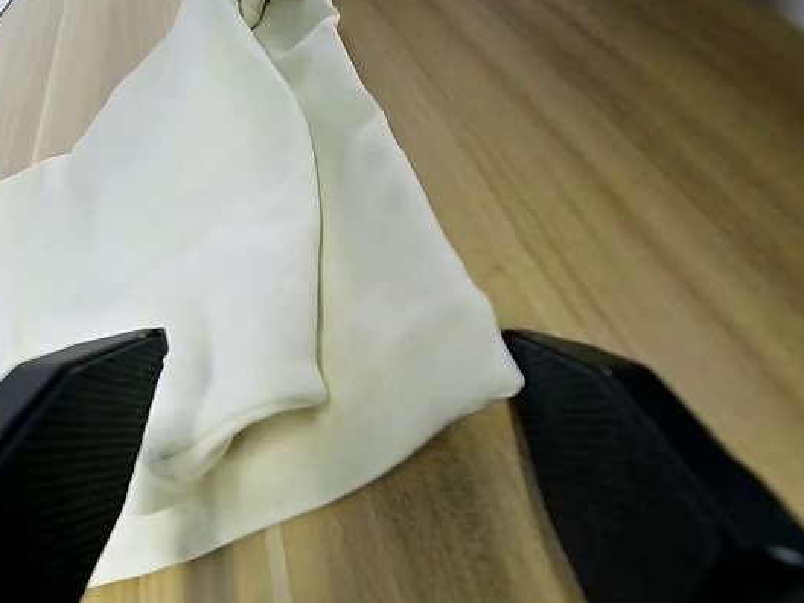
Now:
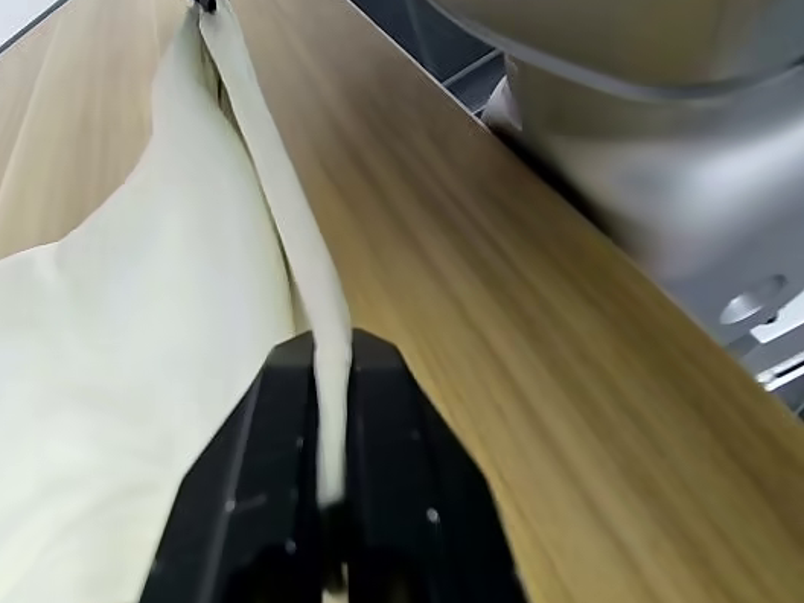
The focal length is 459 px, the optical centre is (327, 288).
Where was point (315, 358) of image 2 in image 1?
moved
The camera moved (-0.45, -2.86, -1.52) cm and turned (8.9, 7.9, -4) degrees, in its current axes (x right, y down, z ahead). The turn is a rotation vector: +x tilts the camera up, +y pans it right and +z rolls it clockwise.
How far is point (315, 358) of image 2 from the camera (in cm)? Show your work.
Same point in image 1: it moved, so can't triangulate
Depth ≈ 8.0 cm
